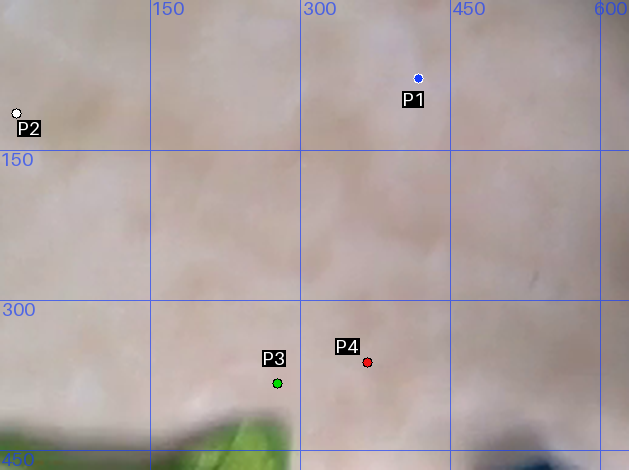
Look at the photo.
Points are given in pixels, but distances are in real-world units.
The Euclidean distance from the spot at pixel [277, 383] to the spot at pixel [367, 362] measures three centimetres.
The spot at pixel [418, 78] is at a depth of thirty-one centimetres.
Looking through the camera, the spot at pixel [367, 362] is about thirty-one centimetres away.
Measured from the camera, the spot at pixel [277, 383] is thirty-one centimetres away.
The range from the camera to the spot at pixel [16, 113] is thirty centimetres.
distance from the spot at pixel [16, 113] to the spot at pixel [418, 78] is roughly twelve centimetres
